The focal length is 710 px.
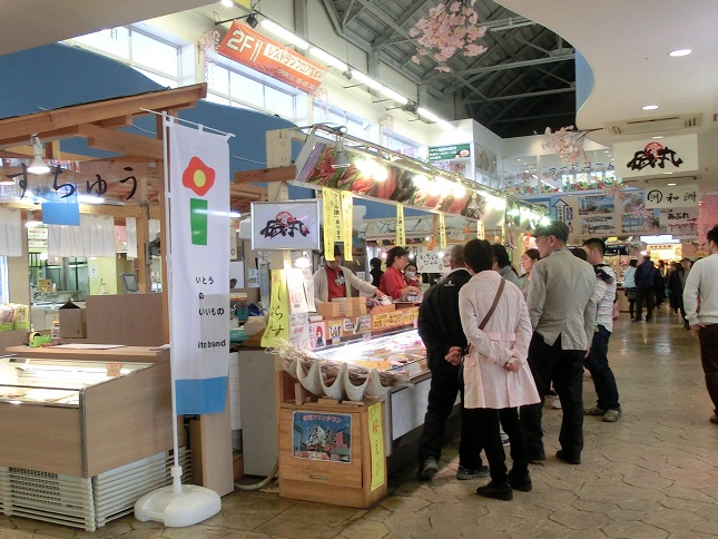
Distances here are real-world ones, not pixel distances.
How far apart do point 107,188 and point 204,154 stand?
10.2 feet

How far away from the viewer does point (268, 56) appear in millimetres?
14117

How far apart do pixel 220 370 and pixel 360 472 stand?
1.17 metres

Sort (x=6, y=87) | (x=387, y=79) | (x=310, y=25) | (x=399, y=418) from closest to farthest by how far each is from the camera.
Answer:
(x=399, y=418) < (x=6, y=87) < (x=310, y=25) < (x=387, y=79)

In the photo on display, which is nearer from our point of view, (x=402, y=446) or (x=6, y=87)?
(x=402, y=446)

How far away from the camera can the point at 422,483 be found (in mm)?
5366

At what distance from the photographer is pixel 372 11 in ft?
59.7

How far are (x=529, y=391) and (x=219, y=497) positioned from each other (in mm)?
2265

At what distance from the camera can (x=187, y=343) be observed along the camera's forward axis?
4.66 m

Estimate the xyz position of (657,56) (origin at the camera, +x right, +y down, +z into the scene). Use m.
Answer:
(2.65, -1.90, 6.70)

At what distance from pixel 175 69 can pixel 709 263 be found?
10.1 meters

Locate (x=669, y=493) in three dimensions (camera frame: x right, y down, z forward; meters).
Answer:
(2.11, 1.54, 5.06)

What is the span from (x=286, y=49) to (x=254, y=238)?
10306 millimetres

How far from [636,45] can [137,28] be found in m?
8.77

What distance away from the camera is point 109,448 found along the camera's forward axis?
450cm

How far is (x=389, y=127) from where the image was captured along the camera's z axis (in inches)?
877

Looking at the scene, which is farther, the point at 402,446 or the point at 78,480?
the point at 402,446

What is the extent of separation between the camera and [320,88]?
17.4m

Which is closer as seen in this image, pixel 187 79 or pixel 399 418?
pixel 399 418

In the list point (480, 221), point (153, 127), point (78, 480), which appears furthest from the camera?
point (480, 221)

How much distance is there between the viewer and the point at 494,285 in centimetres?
498

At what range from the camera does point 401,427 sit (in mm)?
5525

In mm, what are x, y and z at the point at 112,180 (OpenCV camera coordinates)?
(-2567, -924, 7236)
